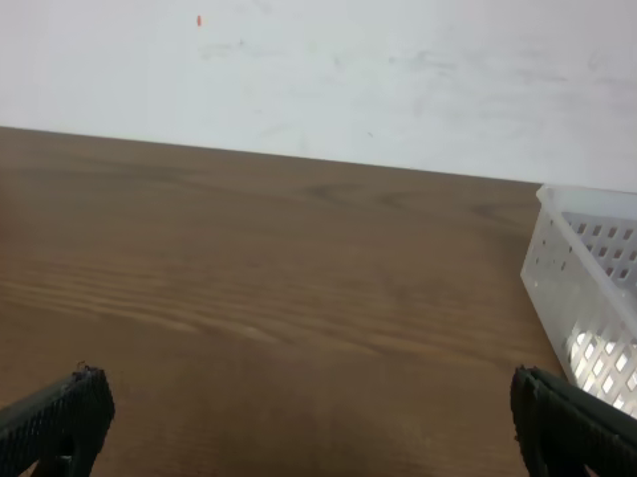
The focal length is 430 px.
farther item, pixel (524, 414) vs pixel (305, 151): pixel (305, 151)
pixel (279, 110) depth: 576 millimetres
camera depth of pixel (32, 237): 398 millimetres
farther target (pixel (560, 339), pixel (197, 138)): pixel (197, 138)
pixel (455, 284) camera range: 397 millimetres
